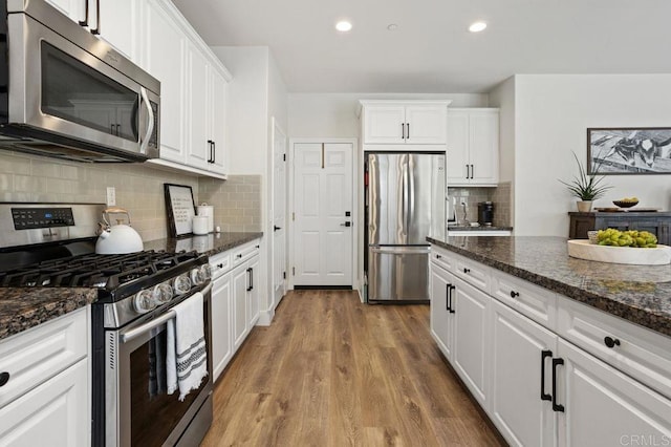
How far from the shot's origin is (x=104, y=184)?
6.46ft

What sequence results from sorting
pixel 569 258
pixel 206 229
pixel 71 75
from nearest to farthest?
pixel 71 75, pixel 569 258, pixel 206 229

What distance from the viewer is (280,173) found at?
13.2 feet

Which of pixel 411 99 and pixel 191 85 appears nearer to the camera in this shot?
pixel 191 85

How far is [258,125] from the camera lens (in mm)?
3236

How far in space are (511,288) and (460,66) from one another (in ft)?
10.6

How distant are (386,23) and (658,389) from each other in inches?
119

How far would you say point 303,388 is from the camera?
2.10 m

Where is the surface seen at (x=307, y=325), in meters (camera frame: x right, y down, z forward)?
(-0.27, 0.98, 3.23)

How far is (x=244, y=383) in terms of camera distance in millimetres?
2154

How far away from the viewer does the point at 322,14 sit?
108 inches

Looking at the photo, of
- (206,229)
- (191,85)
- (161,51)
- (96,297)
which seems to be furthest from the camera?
(206,229)

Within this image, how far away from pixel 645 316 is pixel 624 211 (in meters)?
3.82

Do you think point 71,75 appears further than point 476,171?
No

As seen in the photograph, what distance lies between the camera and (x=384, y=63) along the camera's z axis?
12.1 ft

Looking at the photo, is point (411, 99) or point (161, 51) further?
point (411, 99)

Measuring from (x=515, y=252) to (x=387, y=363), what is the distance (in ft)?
4.05

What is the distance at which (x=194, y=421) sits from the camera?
4.94 feet

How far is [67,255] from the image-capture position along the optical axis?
5.04 ft

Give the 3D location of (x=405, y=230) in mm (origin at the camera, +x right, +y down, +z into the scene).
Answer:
(820, 80, 3957)

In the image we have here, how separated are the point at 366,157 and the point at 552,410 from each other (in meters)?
3.26

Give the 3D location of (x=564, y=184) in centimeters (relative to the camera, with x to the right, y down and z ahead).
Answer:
(275, -47, 404)

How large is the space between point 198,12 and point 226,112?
808 mm
